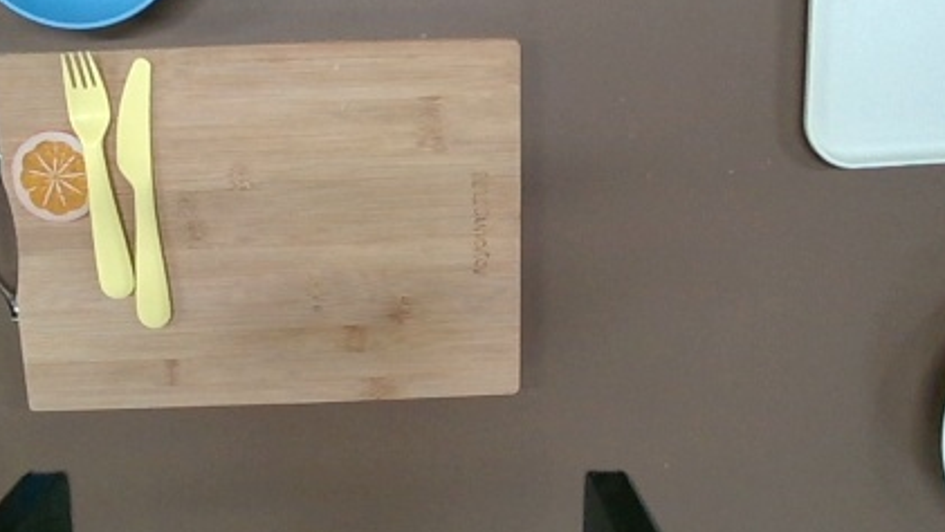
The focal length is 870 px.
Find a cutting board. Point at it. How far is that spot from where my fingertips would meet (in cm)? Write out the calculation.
Where the fingertips would meet: at (329, 491), depth ≈ 16.4 cm
Cutting board: at (340, 180), depth ≈ 55.5 cm
Forward = object depth − fingertip depth = 55.5 − 16.4 = 39.1 cm
Right of the fingertips ≈ -1.8 cm
Down from the fingertips ≈ -5.1 cm
Distance = √(forward² + right² + down²) = √(39.1² + (-1.8)² + (-5.1)²) = 39.5 cm
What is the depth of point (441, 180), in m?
0.556
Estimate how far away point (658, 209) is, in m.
0.577
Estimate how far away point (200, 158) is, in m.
0.550
